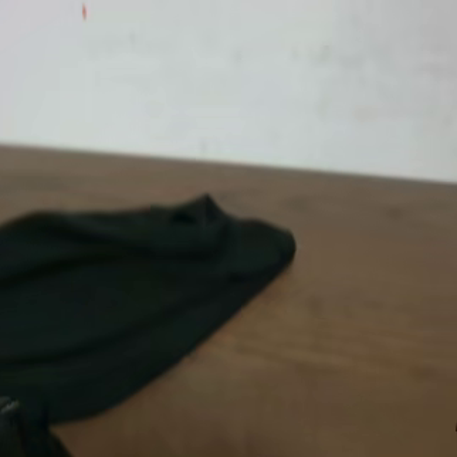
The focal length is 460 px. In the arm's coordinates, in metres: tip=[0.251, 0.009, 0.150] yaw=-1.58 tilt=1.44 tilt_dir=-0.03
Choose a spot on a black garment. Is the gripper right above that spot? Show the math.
Black garment: pixel (44, 314)
Going straight down, the gripper lands: below the image
Gap right in the image ≈ -0.126 m
Gap up in the image ≈ 0.190 m
Image right, in the arm's axes = (cos(yaw), sin(yaw)) = (cos(-1.58), sin(-1.58)) = (-0.009, -1.000)
Image up, in the arm's axes = (-sin(yaw), cos(yaw)) = (1.000, -0.009)
Move = gap right × image right + gap up × image up = -0.126 × (-0.009, -1.000) + 0.190 × (1.000, -0.009) = (0.191, 0.124) m
Goal = tip + move = (0.251, 0.009) + (0.191, 0.124) = (0.442, 0.133) m
Distance to move = √(0.191² + 0.124²) = 0.228 m
Lined up (within 0.02 m)? 0.228 ≥ 0.02, so no
